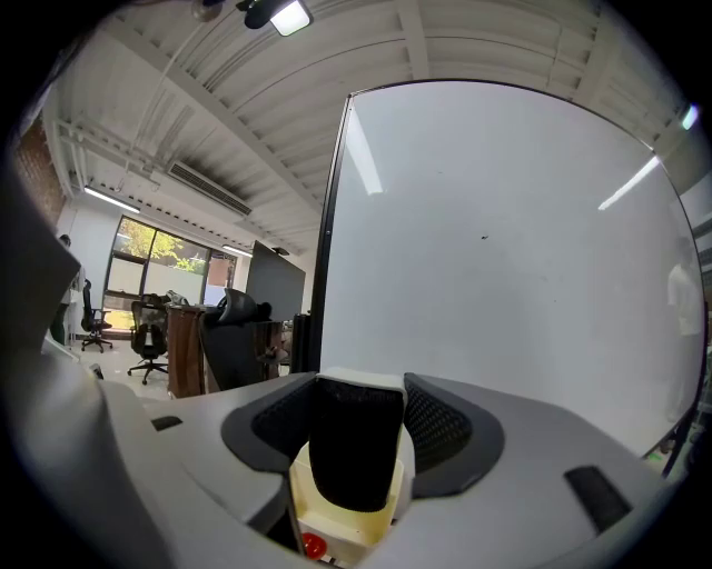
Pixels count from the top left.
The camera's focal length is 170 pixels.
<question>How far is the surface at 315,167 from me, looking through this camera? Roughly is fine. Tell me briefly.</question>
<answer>About 2.6 m.</answer>
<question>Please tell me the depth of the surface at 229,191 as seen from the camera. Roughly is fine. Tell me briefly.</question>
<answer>Around 2.8 m.</answer>
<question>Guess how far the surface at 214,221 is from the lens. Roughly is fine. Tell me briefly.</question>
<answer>3.3 m from the camera.</answer>
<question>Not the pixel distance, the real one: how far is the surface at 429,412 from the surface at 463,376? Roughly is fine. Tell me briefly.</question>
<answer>About 0.1 m, straight-line.</answer>
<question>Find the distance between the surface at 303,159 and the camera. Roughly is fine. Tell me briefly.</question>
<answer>2.4 m, roughly.</answer>
